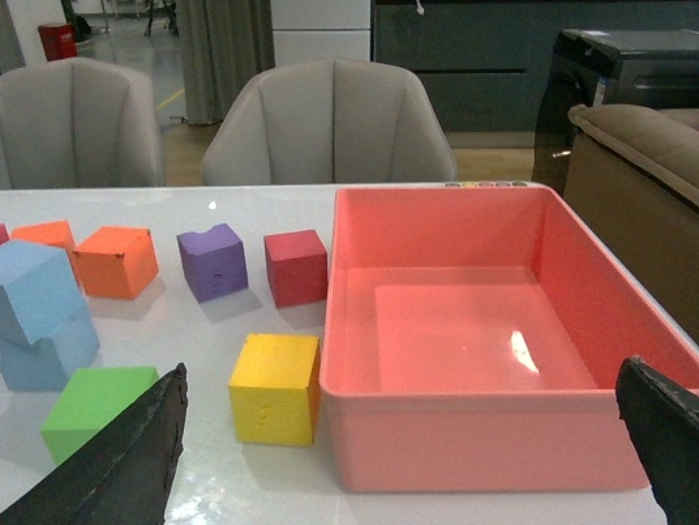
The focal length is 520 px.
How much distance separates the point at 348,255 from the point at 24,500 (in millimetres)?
554

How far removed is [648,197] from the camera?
4.430 feet

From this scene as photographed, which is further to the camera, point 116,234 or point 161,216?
point 161,216

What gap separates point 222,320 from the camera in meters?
0.557

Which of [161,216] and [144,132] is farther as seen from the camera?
[144,132]

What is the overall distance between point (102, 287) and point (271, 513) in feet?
1.141

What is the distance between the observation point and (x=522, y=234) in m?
0.623

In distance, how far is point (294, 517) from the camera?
1.185ft

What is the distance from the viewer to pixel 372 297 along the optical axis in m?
0.591

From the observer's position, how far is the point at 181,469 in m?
0.394

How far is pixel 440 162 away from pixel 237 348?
60.6cm

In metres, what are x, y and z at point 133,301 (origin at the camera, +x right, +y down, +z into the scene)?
(-0.247, 0.044, 0.589)

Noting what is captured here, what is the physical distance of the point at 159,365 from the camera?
19.53 inches

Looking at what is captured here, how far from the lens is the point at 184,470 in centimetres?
39.3

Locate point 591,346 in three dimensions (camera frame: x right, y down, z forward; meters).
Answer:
(0.221, 0.077, 0.478)

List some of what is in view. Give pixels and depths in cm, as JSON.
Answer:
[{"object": "pink bin", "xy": [494, 430], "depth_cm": 33.6}]

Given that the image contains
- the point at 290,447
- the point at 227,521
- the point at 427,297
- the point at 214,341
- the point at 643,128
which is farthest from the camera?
the point at 643,128

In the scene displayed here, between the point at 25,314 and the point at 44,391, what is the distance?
89mm
